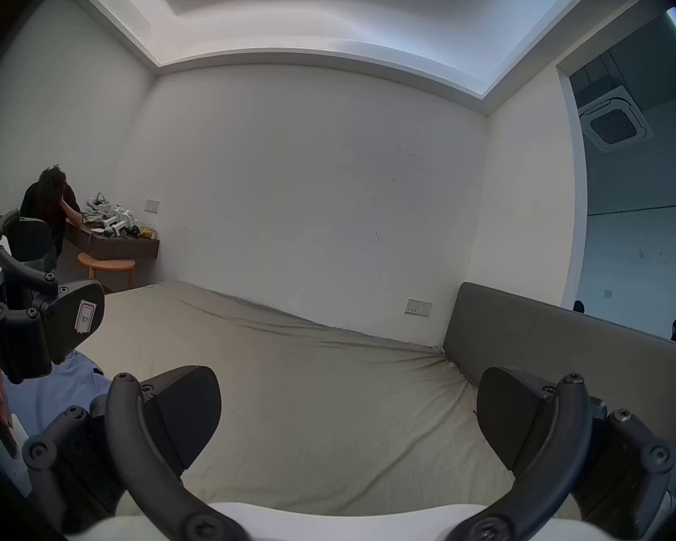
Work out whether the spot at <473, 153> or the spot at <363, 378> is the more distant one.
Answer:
the spot at <473, 153>
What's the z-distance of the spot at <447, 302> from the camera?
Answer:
144 centimetres
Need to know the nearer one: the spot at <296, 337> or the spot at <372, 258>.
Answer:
the spot at <296, 337>
